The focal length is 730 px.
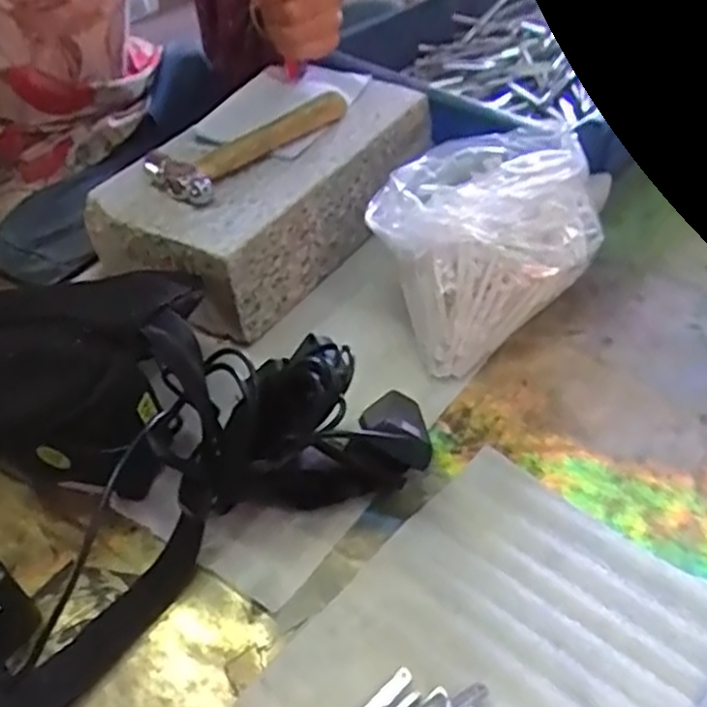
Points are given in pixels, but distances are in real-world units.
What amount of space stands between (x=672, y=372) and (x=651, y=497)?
0.334ft

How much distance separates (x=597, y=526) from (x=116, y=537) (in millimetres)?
258

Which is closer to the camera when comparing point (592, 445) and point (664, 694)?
point (664, 694)

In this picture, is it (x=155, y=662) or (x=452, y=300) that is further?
(x=452, y=300)

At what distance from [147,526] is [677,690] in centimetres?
27.1

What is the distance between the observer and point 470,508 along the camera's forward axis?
0.393m

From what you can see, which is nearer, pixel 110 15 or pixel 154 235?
pixel 154 235

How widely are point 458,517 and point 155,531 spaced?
163mm

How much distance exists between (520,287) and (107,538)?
0.917 ft

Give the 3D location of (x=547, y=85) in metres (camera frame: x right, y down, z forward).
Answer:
(0.185, -0.255, 0.700)

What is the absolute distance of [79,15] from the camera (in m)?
0.734

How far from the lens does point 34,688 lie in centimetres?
33.0

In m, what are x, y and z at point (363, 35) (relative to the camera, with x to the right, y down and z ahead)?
(0.010, -0.311, 0.718)

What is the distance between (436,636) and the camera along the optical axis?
34.5 centimetres

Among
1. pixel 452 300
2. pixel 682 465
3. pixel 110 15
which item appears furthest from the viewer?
pixel 110 15

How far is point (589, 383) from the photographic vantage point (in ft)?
1.514

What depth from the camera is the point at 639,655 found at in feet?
1.095

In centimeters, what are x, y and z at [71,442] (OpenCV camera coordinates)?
(-15.1, 4.7, 39.2)

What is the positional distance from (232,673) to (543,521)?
173mm

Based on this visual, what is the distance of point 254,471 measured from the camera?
360 millimetres

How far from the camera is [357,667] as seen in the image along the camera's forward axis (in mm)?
338

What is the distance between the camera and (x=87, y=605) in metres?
0.376

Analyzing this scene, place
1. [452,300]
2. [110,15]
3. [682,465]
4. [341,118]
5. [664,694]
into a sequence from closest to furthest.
[664,694]
[682,465]
[452,300]
[341,118]
[110,15]
